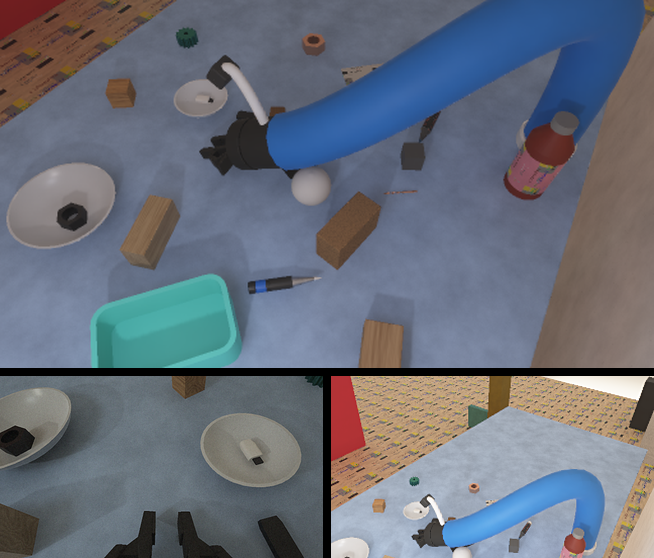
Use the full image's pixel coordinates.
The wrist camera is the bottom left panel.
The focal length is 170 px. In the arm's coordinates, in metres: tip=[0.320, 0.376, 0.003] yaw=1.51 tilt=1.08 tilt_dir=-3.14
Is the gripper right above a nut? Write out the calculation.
Nut: at (18, 443)
Where the gripper would land if lowered straight down: (167, 520)
Offset right in the picture ~ -0.174 m
Offset up in the picture ~ 0.088 m
Picture right, in the arm's axes = (cos(yaw), sin(yaw)) = (cos(1.51), sin(1.51)) = (0.061, 0.998)
Picture up, in the arm's axes = (-sin(yaw), cos(yaw)) = (-0.998, 0.061)
Move = offset right * picture right + offset up * picture up = -0.174 * (0.061, 0.998) + 0.088 * (-0.998, 0.061) = (-0.098, -0.168) m
Target = tip + move = (0.320, 0.376) + (-0.098, -0.168) = (0.222, 0.208) m
Length of the move = sqrt((-0.098)**2 + (-0.168)**2) = 0.194 m
Lined up (within 0.02 m)? 0.194 >= 0.02, so no
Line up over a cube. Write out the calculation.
Cube: at (188, 385)
Where the gripper would land if lowered straight down: (167, 520)
Offset right in the picture ~ 0.032 m
Offset up in the picture ~ 0.170 m
Picture right, in the arm's axes = (cos(yaw), sin(yaw)) = (cos(1.51), sin(1.51)) = (0.061, 0.998)
Picture up, in the arm's axes = (-sin(yaw), cos(yaw)) = (-0.998, 0.061)
Move = offset right * picture right + offset up * picture up = 0.032 * (0.061, 0.998) + 0.170 * (-0.998, 0.061) = (-0.168, 0.042) m
Target = tip + move = (0.320, 0.376) + (-0.168, 0.042) = (0.152, 0.418) m
Length of the move = sqrt((-0.168)**2 + 0.042**2) = 0.173 m
Lined up before the move (within 0.02 m)? 0.173 >= 0.02, so no
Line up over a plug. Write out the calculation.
Plug: at (251, 451)
Where the gripper would land if lowered straight down: (167, 520)
Offset right in the picture ~ 0.085 m
Offset up in the picture ~ 0.062 m
Picture right, in the arm's axes = (cos(yaw), sin(yaw)) = (cos(1.51), sin(1.51)) = (0.061, 0.998)
Picture up, in the arm's axes = (-sin(yaw), cos(yaw)) = (-0.998, 0.061)
Move = offset right * picture right + offset up * picture up = 0.085 * (0.061, 0.998) + 0.062 * (-0.998, 0.061) = (-0.057, 0.089) m
Target = tip + move = (0.320, 0.376) + (-0.057, 0.089) = (0.263, 0.465) m
Length of the move = sqrt((-0.057)**2 + 0.089**2) = 0.106 m
Lined up before the move (within 0.02 m)? 0.106 >= 0.02, so no
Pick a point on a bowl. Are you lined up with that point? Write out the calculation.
Bowl: at (234, 460)
Where the gripper would land if lowered straight down: (167, 520)
Offset right in the picture ~ 0.070 m
Offset up in the picture ~ 0.058 m
Picture right, in the arm's axes = (cos(yaw), sin(yaw)) = (cos(1.51), sin(1.51)) = (0.061, 0.998)
Picture up, in the arm's axes = (-sin(yaw), cos(yaw)) = (-0.998, 0.061)
Move = offset right * picture right + offset up * picture up = 0.070 * (0.061, 0.998) + 0.058 * (-0.998, 0.061) = (-0.054, 0.073) m
Target = tip + move = (0.320, 0.376) + (-0.054, 0.073) = (0.266, 0.449) m
Length of the move = sqrt((-0.054)**2 + 0.073**2) = 0.091 m
Lined up (within 0.02 m)? 0.091 >= 0.02, so no
